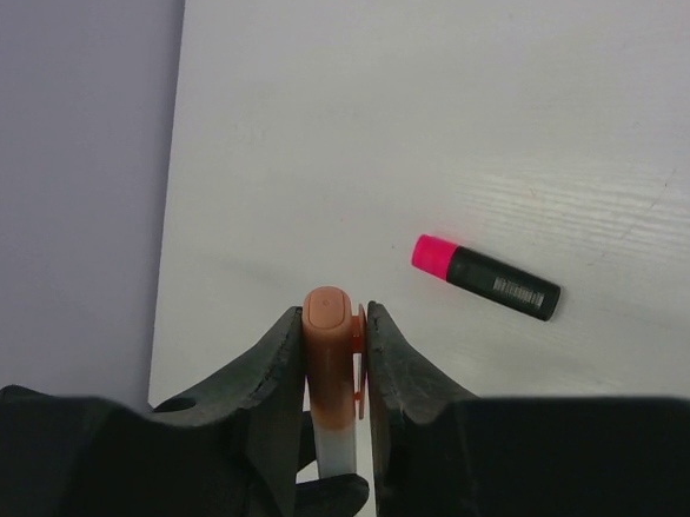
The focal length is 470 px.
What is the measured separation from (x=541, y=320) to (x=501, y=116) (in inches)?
5.48

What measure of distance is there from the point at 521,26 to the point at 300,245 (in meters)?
0.259

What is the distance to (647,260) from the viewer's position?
254mm

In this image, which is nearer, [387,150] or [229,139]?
[387,150]

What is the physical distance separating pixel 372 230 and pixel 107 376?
0.476 metres

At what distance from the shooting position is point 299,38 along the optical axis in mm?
451

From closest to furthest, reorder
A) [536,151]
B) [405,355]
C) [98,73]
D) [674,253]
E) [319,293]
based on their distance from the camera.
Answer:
1. [405,355]
2. [319,293]
3. [674,253]
4. [536,151]
5. [98,73]

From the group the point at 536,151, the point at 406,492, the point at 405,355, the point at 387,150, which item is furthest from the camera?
the point at 387,150

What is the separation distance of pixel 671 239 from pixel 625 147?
0.189 feet

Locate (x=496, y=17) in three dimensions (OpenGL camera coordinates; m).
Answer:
(0.104, 0.166, -0.314)

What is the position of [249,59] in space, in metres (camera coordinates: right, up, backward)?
(-0.105, 0.218, -0.507)

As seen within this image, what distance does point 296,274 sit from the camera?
0.456 m

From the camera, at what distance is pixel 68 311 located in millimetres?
594

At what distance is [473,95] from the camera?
326 millimetres

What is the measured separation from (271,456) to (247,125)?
1.534 feet

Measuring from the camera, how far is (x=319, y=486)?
15.2cm

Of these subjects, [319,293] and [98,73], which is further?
[98,73]

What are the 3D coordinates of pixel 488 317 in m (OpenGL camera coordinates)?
(0.099, -0.041, -0.320)

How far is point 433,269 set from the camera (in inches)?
13.06

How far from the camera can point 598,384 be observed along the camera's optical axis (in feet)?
0.890

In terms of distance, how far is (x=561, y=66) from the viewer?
0.934 ft

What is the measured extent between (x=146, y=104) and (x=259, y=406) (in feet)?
2.071

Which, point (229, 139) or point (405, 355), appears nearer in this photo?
point (405, 355)
